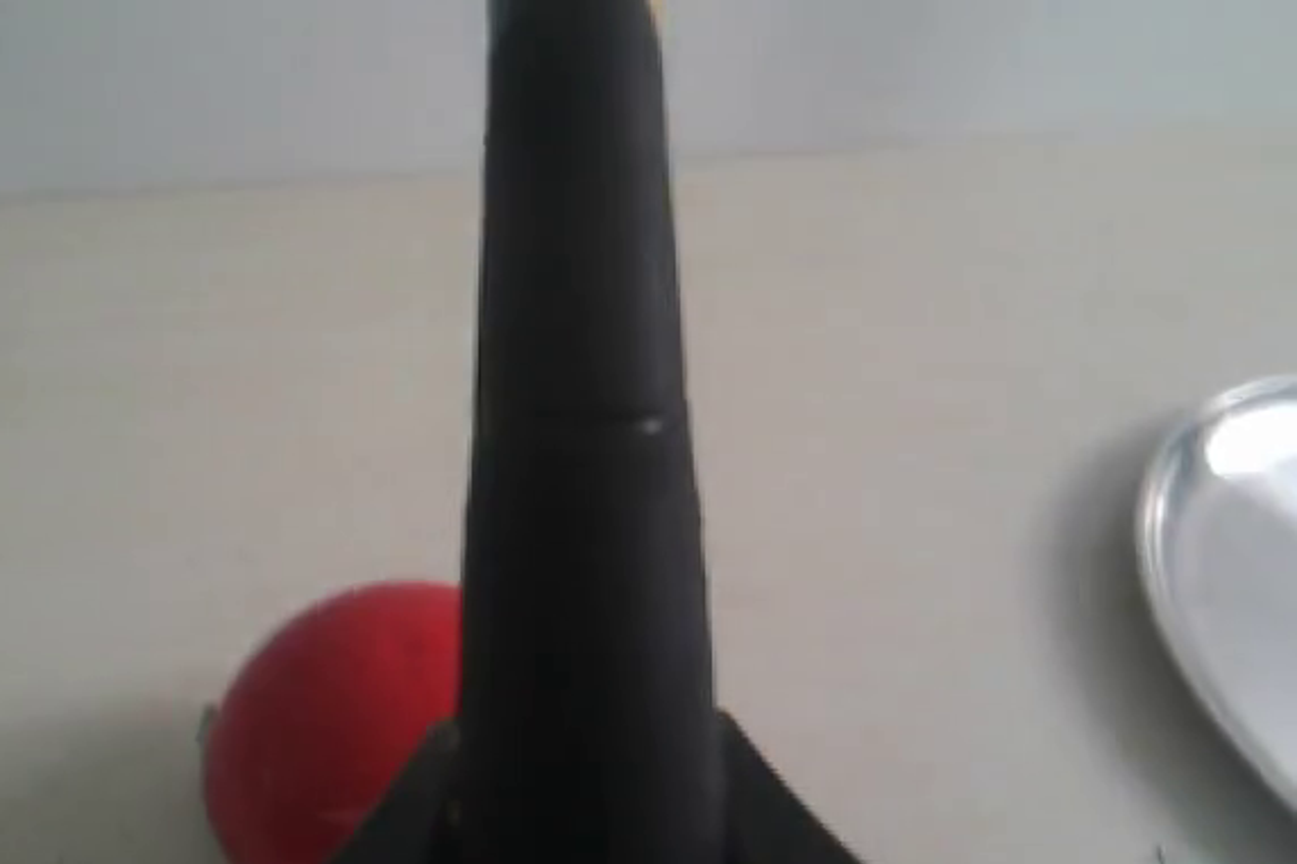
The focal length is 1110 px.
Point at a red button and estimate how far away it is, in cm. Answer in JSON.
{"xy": [327, 731], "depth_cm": 23.4}
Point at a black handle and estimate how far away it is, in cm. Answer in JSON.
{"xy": [583, 570], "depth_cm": 8.5}
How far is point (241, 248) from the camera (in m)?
0.47
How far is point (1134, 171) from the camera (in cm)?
56.5
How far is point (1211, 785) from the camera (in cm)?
31.6
